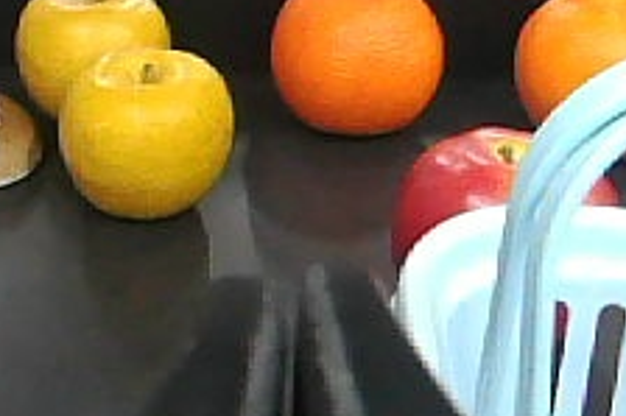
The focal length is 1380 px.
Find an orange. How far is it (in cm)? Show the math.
Pixel: (359, 37)
Opposite edges: (272, 46), (442, 46)
Apparent size = 442 − 272 = 170 px
Physical size ≈ 9.2 cm
Distance from the camera = focal length × physical size / apparent size = 1380 × 9.2 / 170 = 74.7 cm
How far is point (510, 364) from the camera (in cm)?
26.2
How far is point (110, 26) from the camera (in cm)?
71.9
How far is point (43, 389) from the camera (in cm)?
54.5
